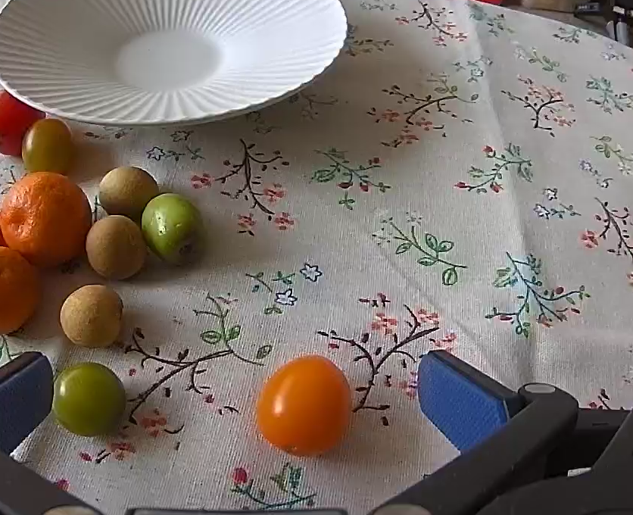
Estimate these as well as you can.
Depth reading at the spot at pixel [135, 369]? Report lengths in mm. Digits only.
205
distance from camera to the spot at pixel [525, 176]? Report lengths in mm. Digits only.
285
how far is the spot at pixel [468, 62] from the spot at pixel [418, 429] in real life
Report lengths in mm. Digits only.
248
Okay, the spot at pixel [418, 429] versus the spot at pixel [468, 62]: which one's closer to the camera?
spot at pixel [418, 429]
